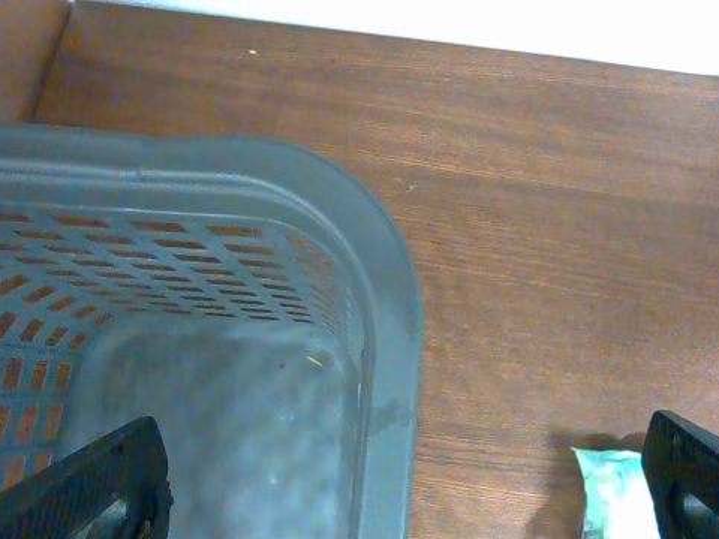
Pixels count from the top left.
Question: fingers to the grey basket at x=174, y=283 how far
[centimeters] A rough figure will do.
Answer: About 27 cm.

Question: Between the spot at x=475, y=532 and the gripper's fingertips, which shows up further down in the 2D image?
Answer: The spot at x=475, y=532.

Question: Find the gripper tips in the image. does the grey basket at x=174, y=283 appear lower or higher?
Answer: Higher.

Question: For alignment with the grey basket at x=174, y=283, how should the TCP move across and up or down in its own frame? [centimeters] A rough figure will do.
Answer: Left by 15 cm and down by 8 cm.

